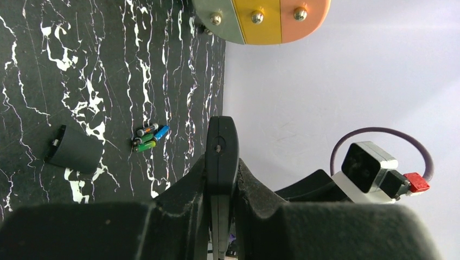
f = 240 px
width across the detached battery cover: 0.037m
est. distance the purple-blue battery at (x=161, y=132) to the detached battery cover at (x=75, y=153): 0.160m
